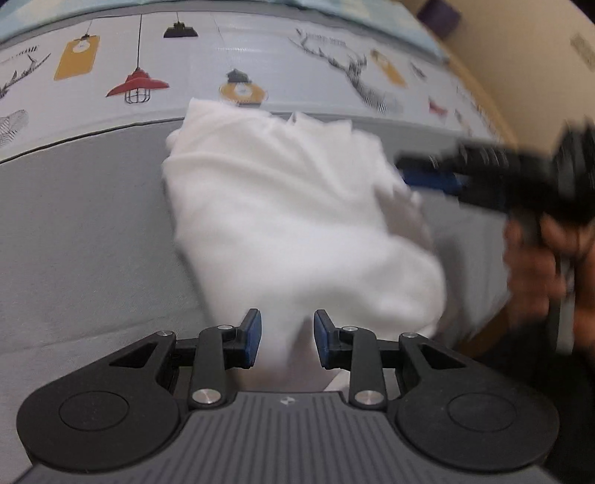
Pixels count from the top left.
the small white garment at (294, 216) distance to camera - 187 millimeters.
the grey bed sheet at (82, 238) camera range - 184 millimeters.
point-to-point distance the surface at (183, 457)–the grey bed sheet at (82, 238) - 216 millimeters.
